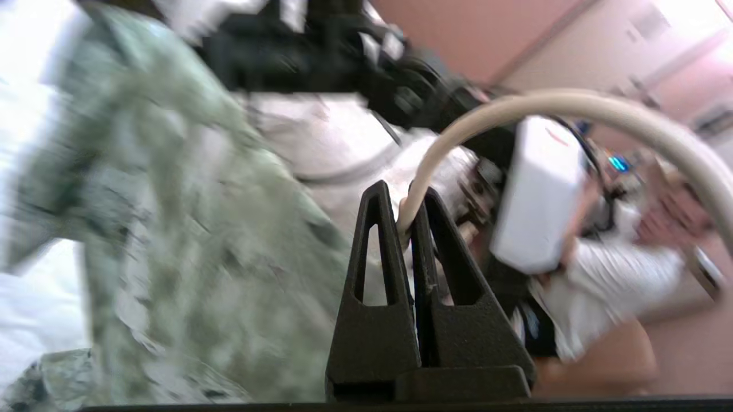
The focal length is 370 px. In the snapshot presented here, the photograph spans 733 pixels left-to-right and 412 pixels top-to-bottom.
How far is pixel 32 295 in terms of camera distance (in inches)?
24.01

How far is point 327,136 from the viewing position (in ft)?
4.15

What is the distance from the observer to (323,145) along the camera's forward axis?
126.8 centimetres

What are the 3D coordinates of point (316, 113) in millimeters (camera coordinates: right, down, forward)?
(-165, -342, 1270)

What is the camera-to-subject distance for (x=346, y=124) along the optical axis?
4.240 ft

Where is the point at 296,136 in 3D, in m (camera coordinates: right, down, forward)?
(-0.241, -0.268, 1.304)

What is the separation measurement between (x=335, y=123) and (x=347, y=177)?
0.621 feet

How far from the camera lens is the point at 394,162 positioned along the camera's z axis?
133.4 cm

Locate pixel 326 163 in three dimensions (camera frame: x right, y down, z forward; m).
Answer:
(-0.132, -0.168, 1.275)

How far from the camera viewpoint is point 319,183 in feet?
4.26

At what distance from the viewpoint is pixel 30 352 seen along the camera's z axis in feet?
1.88

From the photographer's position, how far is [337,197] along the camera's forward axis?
1.30m

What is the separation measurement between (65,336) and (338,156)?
86.8 centimetres

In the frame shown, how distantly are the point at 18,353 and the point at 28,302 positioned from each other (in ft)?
0.26

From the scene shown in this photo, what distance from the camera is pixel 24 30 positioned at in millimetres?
829
